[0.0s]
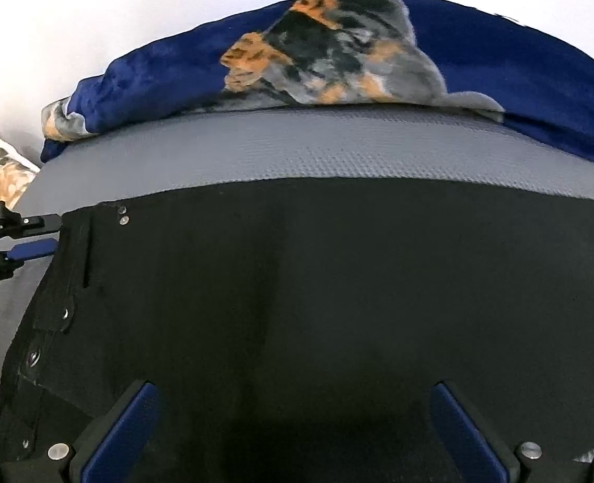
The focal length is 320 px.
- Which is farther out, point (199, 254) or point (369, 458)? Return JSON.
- {"value": "point (199, 254)"}
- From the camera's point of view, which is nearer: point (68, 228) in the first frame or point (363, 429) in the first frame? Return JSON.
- {"value": "point (363, 429) in the first frame"}
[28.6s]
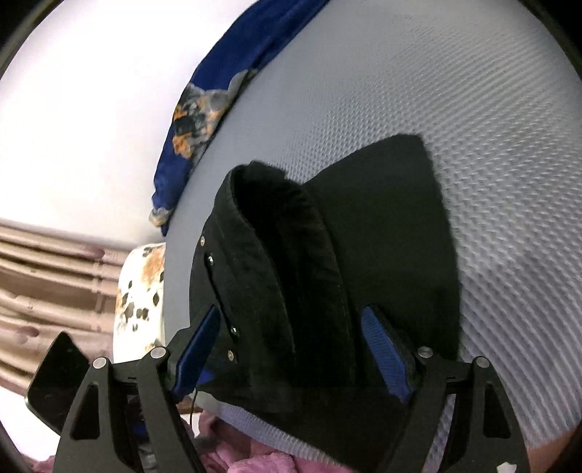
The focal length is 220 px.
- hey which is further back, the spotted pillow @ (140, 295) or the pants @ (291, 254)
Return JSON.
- {"value": "spotted pillow"}
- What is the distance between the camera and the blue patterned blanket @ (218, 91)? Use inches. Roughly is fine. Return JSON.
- {"value_in": 14}
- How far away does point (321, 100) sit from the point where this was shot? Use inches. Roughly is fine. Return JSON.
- {"value_in": 7}
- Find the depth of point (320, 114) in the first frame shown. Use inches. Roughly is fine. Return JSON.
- {"value_in": 13}
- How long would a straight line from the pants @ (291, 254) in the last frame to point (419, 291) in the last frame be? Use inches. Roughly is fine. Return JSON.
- {"value_in": 3}
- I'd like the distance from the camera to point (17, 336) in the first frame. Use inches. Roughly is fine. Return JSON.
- {"value_in": 8}
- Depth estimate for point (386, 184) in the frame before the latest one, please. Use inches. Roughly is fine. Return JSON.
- {"value_in": 9}
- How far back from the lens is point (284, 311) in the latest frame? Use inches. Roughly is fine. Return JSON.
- {"value_in": 4}
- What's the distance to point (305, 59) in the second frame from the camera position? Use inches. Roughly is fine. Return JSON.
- {"value_in": 9}
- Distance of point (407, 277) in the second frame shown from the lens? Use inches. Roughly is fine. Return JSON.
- {"value_in": 4}
